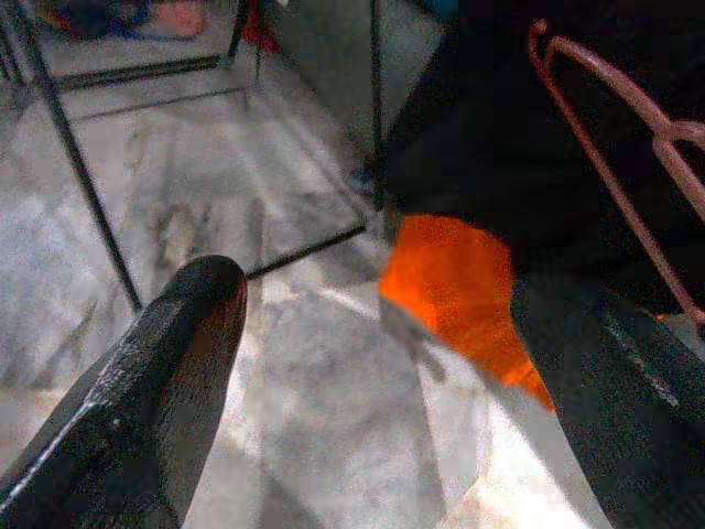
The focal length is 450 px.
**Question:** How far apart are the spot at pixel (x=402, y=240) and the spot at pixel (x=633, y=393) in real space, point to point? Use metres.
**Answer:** roughly 0.710m

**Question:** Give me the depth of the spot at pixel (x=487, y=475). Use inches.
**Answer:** Estimated at 31.2in.

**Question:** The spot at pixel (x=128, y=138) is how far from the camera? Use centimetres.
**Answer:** 109.2cm from the camera.

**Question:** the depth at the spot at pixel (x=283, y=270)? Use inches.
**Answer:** About 37.6in.

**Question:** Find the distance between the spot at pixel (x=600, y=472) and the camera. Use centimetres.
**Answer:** About 7.3cm from the camera.

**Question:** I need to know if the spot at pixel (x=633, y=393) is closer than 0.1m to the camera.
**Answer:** Yes.

